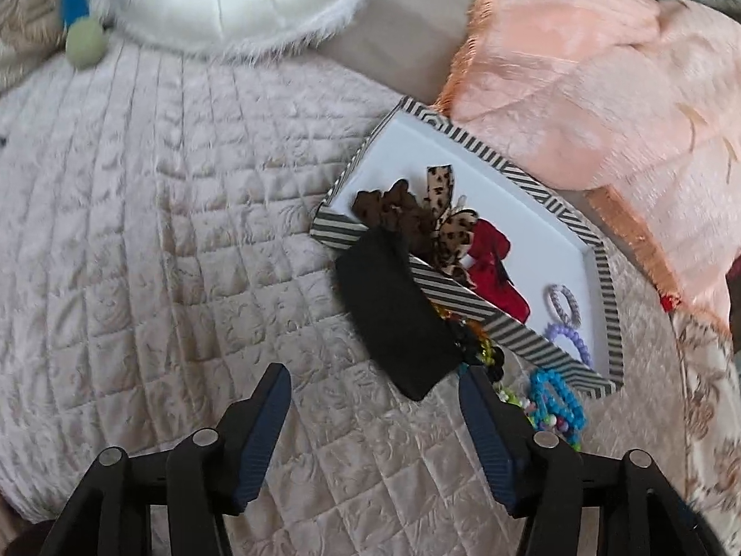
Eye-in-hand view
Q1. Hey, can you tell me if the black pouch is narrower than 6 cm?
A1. Yes

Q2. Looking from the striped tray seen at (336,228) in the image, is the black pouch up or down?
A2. Down

